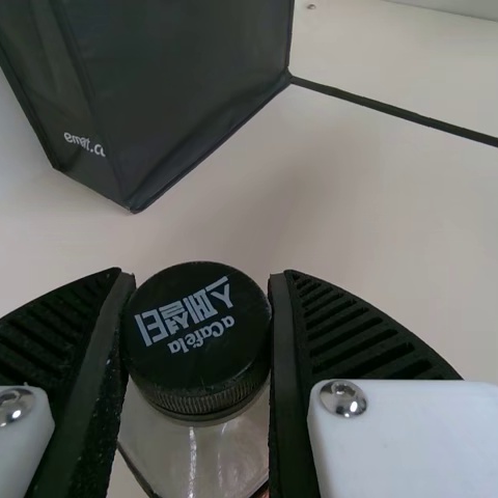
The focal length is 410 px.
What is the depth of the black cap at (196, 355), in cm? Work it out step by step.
True span ≈ 4.1 cm
Endpoints: (196, 263), (196, 419)
Span in pixels = 419 − 263 = 156 px
Depth = focal length × true span / span in pixels = 410 × 4.1 / 156 = 10.8 cm
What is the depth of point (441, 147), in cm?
41.8
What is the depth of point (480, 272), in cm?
32.1
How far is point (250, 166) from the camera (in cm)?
42.1
